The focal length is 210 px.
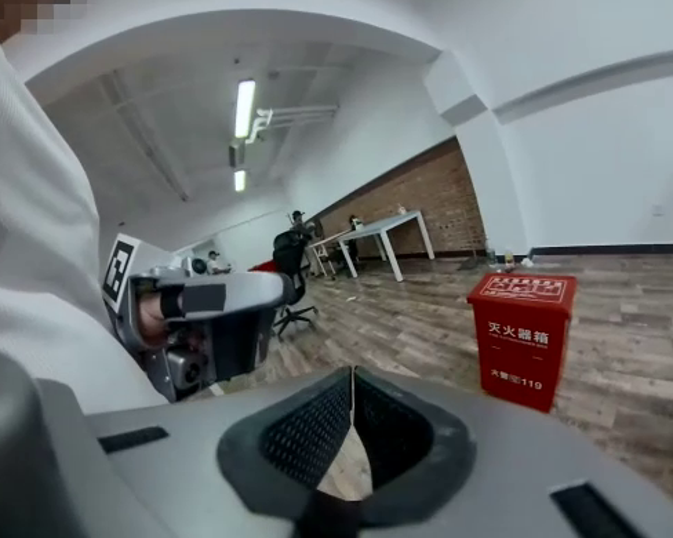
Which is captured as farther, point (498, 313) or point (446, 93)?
point (446, 93)

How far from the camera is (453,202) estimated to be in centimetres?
221.0

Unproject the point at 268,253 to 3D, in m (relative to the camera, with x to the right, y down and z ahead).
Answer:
(-2.018, -0.463, 6.034)

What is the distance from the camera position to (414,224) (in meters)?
2.87

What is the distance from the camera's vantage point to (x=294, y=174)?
519.5cm

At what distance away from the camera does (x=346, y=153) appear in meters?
3.23

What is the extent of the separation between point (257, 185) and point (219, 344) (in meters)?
6.59

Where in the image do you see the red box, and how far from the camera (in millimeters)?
[521, 335], 534 millimeters

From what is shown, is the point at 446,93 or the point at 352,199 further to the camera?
the point at 352,199

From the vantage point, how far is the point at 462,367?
3.183ft

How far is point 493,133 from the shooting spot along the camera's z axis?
1.36 meters

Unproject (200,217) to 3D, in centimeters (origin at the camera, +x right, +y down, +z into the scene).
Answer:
(-383.9, -143.3, 528.4)

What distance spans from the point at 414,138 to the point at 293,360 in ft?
9.02

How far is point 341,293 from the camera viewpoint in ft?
9.96

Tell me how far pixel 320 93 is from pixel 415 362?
3.84m

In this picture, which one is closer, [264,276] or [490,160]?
[264,276]

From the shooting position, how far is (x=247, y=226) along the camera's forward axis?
5804mm

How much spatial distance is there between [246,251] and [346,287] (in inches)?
153.54
